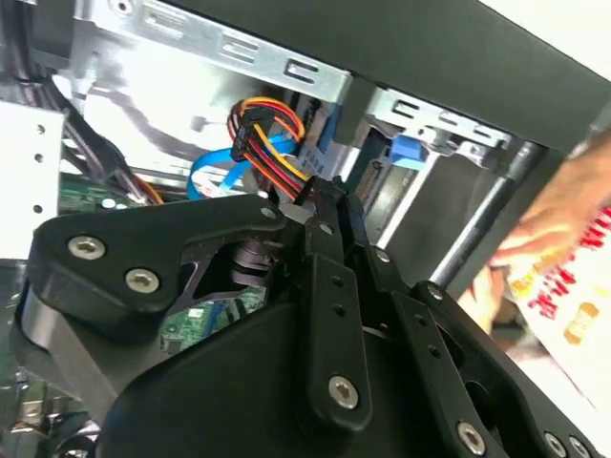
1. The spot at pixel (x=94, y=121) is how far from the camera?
Maybe 10.6 inches.
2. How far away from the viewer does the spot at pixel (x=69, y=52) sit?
The spot at pixel (x=69, y=52) sits about 4.0 inches away.
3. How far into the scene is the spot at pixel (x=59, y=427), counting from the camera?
Its depth is about 13.1 inches.
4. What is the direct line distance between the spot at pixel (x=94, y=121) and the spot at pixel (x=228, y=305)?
It comes to 7.7 inches.
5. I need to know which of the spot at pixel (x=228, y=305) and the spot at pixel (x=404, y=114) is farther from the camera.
Farther: the spot at pixel (x=228, y=305)
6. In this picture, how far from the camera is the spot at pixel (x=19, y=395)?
About 14.1 inches.
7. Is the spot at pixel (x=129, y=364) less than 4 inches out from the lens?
Yes
